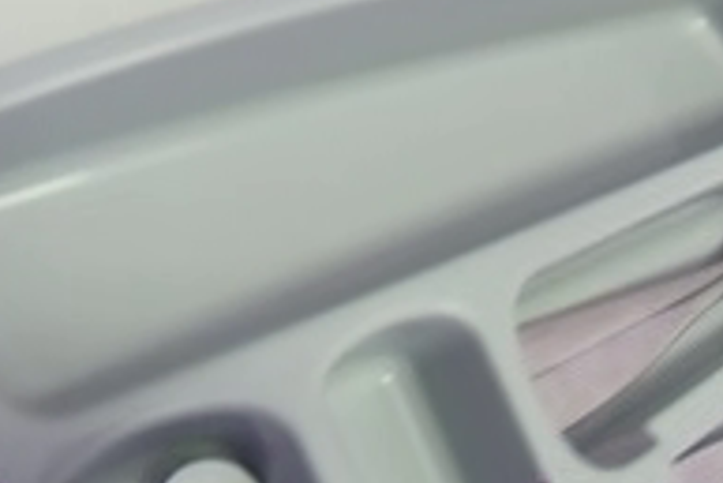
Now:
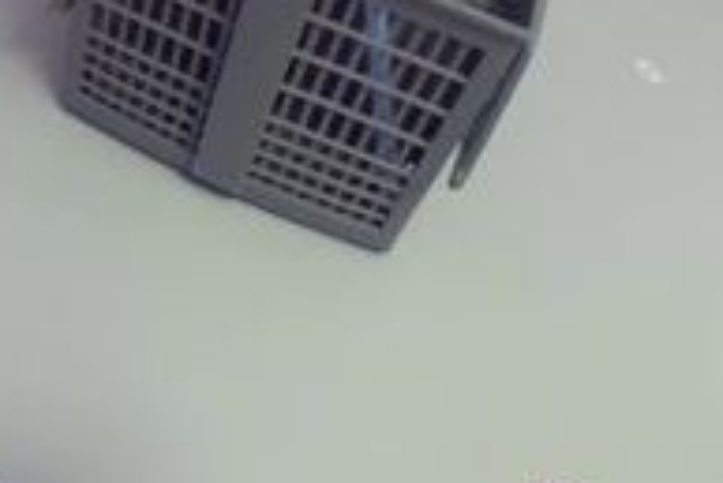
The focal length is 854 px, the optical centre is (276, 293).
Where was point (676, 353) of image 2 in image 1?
out of view
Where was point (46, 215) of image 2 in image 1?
out of view
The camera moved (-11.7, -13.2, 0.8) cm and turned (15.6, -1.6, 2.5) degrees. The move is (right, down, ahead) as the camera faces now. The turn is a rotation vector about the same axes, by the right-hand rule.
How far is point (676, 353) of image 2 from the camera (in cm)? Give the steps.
Same point in image 1: out of view, so can't triangulate
Depth ≈ 34.8 cm
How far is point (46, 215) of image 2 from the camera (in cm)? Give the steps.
Same point in image 1: out of view, so can't triangulate
Depth ≈ 29.8 cm
